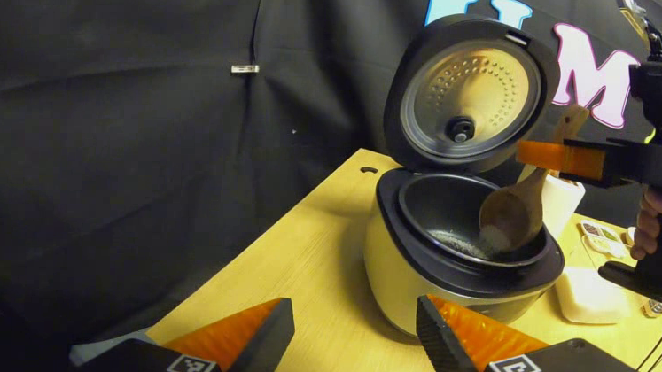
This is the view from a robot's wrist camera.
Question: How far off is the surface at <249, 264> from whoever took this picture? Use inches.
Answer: 14.7 inches

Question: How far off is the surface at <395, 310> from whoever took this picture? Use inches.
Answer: 10.9 inches

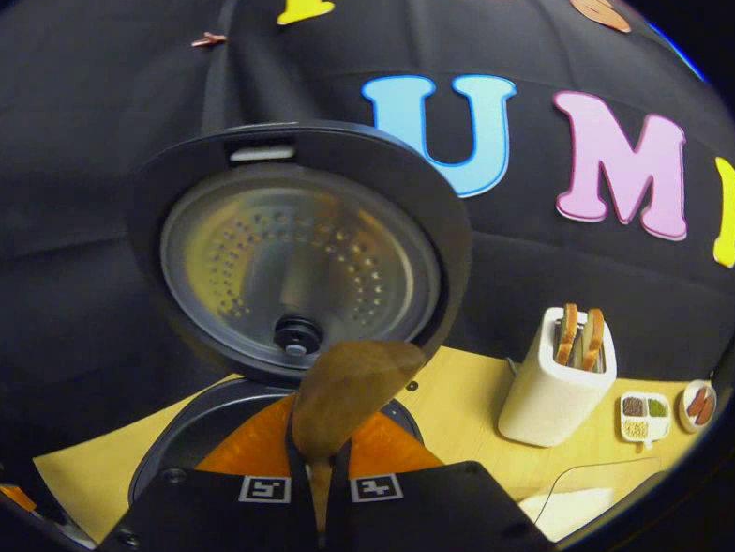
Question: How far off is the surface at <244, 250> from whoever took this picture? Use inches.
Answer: 6.6 inches

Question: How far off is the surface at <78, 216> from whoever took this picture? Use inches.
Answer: 20.5 inches

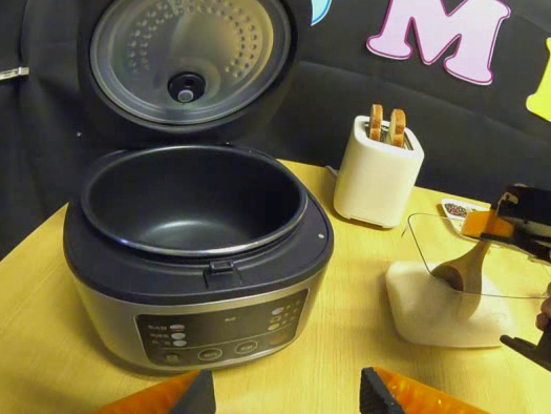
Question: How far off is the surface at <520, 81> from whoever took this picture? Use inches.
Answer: 25.4 inches

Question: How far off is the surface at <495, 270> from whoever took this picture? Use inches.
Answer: 19.3 inches

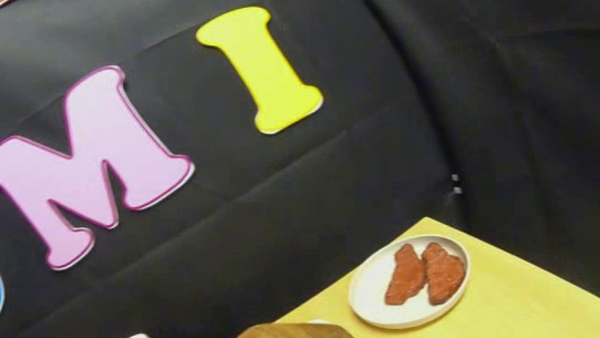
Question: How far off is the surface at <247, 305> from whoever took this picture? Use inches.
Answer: 27.5 inches

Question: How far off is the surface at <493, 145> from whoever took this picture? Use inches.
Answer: 30.7 inches

